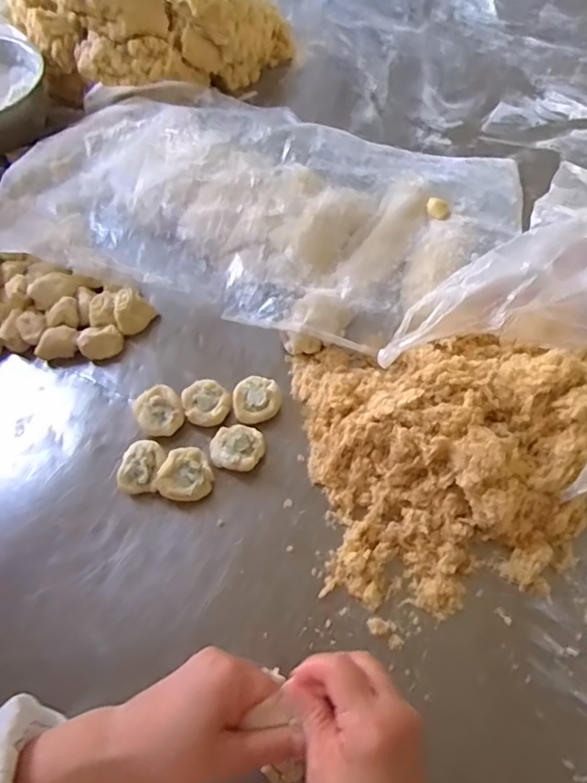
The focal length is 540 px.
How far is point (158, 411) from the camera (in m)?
0.55
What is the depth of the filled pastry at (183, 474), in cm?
53.7
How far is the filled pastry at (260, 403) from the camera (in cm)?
57.2
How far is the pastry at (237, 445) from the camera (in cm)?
55.0
